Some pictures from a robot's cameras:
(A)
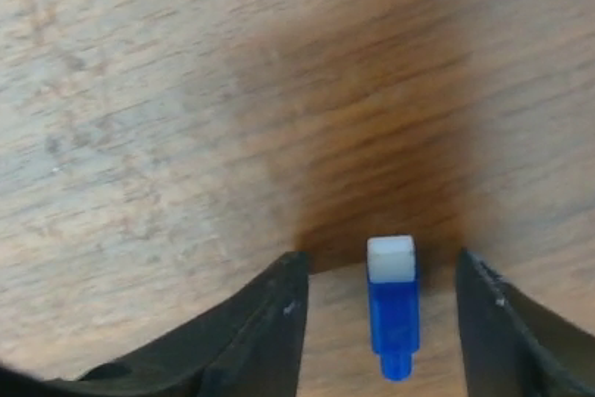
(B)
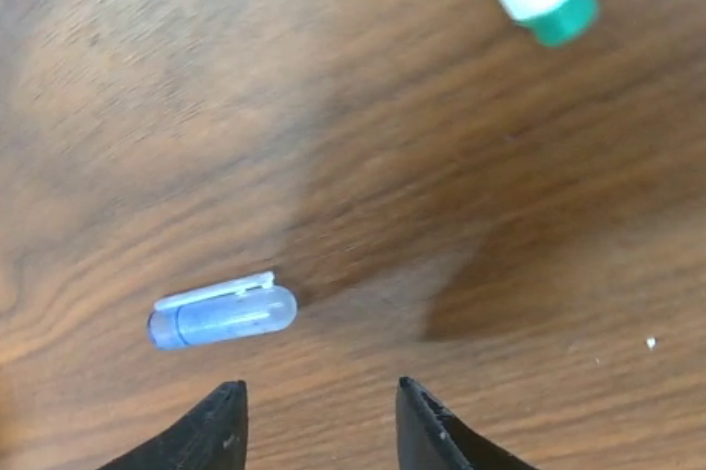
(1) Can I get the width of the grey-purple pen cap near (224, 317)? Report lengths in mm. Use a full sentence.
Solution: From the image, the width of the grey-purple pen cap near (224, 317) is estimated at 15 mm.
